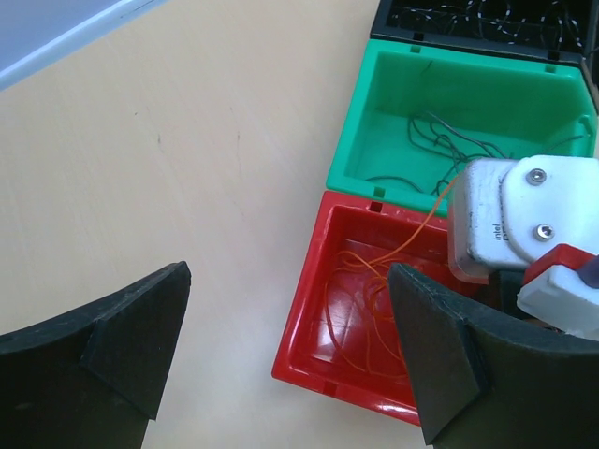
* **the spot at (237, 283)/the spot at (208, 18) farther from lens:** spot at (208, 18)
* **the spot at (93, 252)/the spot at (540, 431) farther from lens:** spot at (93, 252)
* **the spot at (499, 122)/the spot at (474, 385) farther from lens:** spot at (499, 122)
